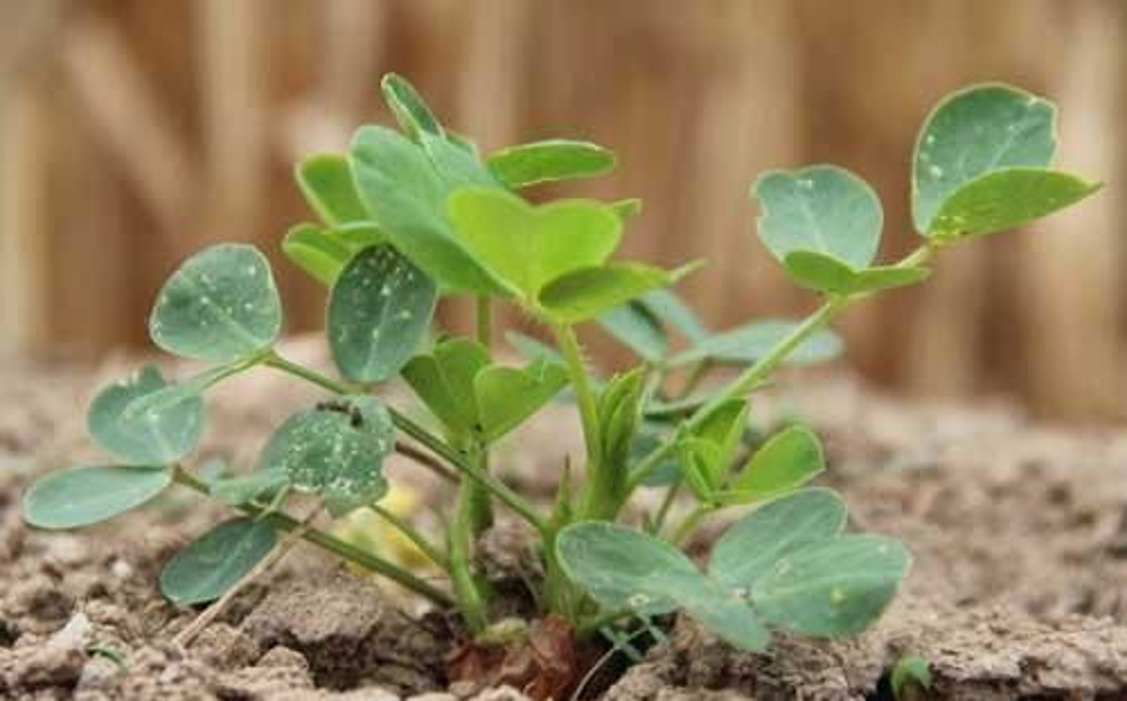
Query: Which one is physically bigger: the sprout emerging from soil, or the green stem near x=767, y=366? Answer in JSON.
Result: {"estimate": "sprout emerging from soil"}
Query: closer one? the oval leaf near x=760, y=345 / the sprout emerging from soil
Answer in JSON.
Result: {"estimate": "sprout emerging from soil"}
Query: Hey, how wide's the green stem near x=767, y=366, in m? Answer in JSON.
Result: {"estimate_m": 0.003}
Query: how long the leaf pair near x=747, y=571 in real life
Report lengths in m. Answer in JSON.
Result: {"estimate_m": 0.056}
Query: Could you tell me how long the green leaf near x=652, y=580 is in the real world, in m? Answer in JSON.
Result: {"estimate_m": 0.038}
